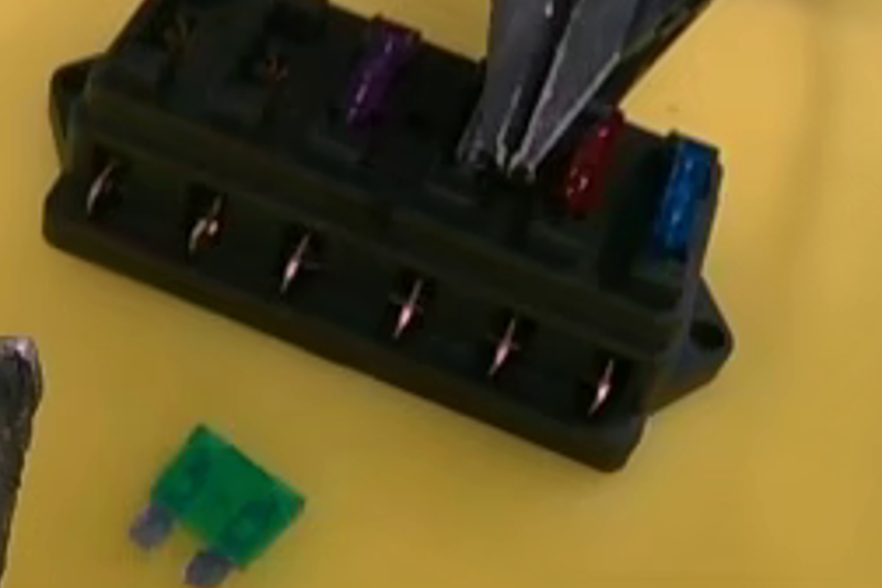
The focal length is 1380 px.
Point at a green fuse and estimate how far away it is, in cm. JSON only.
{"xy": [222, 502], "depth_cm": 18.2}
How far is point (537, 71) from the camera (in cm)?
18.4
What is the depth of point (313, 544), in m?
0.187
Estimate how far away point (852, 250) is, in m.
0.234
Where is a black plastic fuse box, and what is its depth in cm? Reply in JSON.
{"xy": [386, 197], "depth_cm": 18.6}
